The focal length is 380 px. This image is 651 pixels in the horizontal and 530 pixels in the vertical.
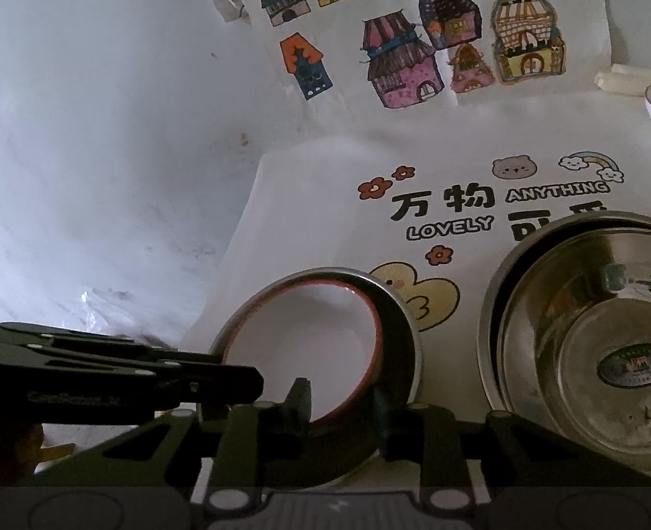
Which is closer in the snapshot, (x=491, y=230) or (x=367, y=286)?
(x=367, y=286)

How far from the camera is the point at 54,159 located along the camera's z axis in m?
0.51

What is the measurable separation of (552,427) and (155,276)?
748 millimetres

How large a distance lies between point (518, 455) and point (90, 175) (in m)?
0.67

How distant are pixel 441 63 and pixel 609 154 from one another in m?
0.20

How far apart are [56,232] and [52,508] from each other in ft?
2.72

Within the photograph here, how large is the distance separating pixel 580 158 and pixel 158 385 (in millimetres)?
335

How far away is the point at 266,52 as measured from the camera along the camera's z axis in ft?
1.21

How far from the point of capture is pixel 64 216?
0.62 meters

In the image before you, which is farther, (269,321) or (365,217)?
(365,217)

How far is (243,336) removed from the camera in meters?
0.18

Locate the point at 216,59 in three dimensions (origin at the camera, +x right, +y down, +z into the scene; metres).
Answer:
(-0.127, -0.239, 0.377)

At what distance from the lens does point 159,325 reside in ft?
2.95

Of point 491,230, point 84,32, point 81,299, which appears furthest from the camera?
point 81,299

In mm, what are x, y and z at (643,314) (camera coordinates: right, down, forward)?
(176, 23, 153)

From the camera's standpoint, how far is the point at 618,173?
230 millimetres

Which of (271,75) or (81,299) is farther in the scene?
(81,299)

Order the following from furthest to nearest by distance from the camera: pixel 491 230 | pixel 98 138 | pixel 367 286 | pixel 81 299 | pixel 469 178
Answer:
1. pixel 81 299
2. pixel 98 138
3. pixel 469 178
4. pixel 491 230
5. pixel 367 286

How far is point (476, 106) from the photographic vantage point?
360mm

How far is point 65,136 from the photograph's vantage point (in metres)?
0.47

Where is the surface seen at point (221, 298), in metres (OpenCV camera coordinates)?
(-0.092, 0.028, 0.323)

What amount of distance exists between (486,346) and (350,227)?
0.559 feet

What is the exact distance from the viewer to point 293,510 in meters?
0.05
